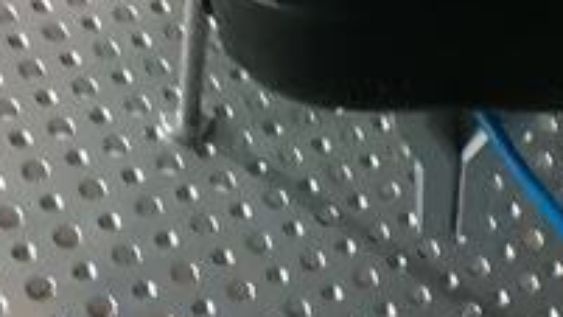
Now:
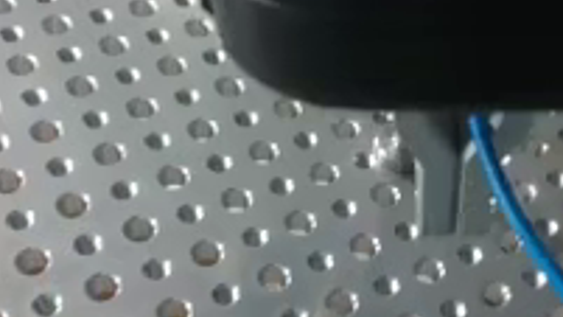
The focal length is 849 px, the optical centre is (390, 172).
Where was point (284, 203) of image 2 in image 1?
[79, 172]
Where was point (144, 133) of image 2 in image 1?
out of view
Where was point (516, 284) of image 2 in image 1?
[277, 233]
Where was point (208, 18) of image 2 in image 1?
[14, 8]
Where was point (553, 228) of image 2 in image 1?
[313, 186]
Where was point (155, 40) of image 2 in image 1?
out of view
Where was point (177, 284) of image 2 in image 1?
out of view
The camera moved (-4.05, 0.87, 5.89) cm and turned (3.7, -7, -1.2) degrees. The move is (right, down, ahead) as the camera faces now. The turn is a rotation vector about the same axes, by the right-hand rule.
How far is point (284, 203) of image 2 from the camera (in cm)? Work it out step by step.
In image 1: (79, 172)
Lens distortion: small
Corrected for the turn = (79, 172) rotated by (-3.7, 7, 1.2) degrees = (191, 221)
Disparity in x = 191 - 284 = -93 px
Pixels from centre = 191 - 390 = -199 px
Depth = (focal length · move right - pixels from centre · move ahead) / disparity = (849 · (-4.05) - (-199) · 5.89) / (-93) = (-3438.45 - (-1172.11)) / (-93) = -2266.34 / (-93) = 24.4 cm
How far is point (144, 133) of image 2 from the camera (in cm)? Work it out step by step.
In image 1: out of view, so can't triangulate
Depth ≈ 25.9 cm
